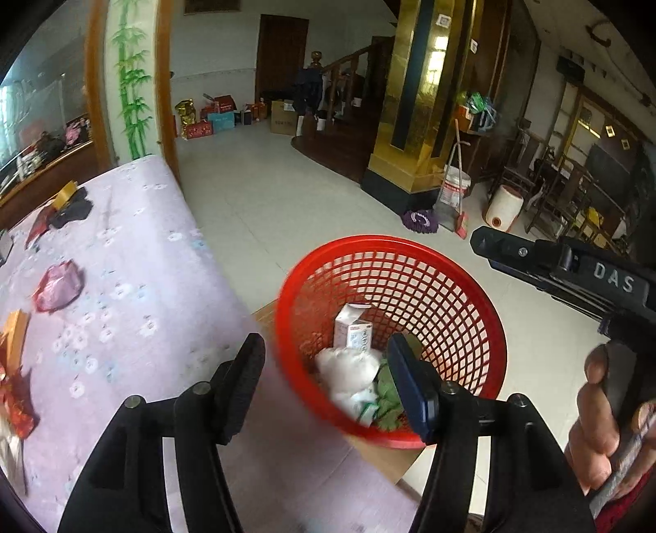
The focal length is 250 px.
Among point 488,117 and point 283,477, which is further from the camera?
point 488,117

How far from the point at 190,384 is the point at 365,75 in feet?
11.553

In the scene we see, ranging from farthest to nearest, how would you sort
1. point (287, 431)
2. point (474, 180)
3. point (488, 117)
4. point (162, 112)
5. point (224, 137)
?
point (224, 137), point (474, 180), point (488, 117), point (162, 112), point (287, 431)

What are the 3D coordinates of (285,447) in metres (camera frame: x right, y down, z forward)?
(-0.027, 0.115, 0.136)

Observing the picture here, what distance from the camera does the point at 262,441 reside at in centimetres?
13.6

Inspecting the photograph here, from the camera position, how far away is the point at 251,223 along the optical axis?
5.276 ft

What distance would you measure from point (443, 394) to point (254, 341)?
0.262ft

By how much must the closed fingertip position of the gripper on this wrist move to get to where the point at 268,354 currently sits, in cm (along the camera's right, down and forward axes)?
(-4.5, 2.9, 5.8)

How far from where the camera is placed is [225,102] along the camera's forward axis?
10.170 feet

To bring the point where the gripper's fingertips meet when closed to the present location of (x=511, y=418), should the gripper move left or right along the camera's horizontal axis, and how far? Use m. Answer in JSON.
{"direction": "right", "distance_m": 0.060}

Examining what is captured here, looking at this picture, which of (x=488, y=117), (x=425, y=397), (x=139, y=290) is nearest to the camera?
(x=425, y=397)

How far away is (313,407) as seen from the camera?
0.139 m

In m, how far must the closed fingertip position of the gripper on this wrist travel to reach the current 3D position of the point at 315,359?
0.114

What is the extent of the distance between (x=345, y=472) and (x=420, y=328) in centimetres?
22.5

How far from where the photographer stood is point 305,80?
2.094 metres

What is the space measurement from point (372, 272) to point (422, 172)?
167.2cm

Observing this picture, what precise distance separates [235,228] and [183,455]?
1644mm

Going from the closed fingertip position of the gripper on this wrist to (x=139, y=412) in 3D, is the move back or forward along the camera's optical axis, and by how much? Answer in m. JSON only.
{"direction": "back", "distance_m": 0.076}

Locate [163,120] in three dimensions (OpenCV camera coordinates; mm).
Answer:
(-558, -520, 611)

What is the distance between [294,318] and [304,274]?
41mm

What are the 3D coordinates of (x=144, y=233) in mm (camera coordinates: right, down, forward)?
(-253, -55, 281)

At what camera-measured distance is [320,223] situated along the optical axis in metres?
1.674

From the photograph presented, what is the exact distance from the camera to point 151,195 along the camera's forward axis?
0.351 m

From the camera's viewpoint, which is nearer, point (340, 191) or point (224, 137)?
point (340, 191)

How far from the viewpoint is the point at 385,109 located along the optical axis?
1.525 meters

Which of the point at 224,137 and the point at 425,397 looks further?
the point at 224,137

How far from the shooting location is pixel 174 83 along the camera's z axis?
251.2 cm
